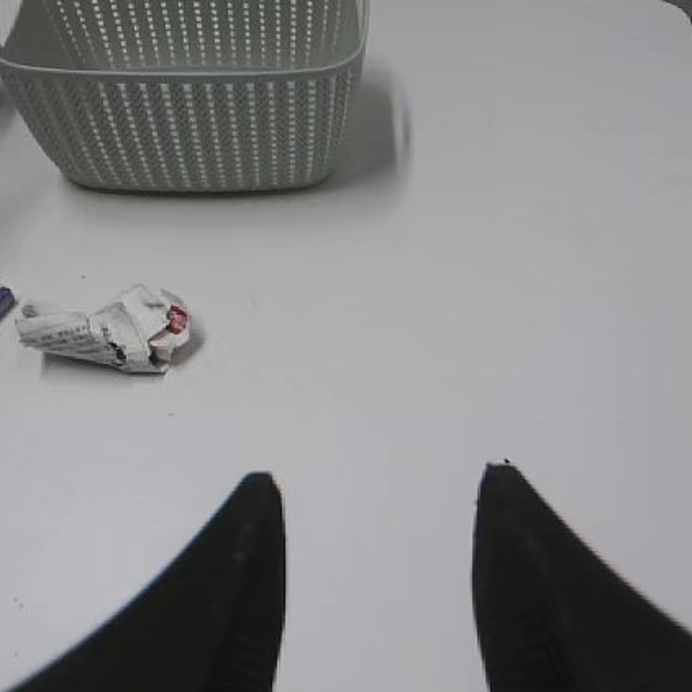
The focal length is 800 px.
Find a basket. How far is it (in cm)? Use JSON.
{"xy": [179, 91], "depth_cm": 42.8}
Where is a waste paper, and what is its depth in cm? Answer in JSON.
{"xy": [112, 328], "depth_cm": 40.4}
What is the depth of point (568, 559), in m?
0.09
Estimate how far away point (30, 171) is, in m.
0.51
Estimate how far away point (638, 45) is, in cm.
62.2
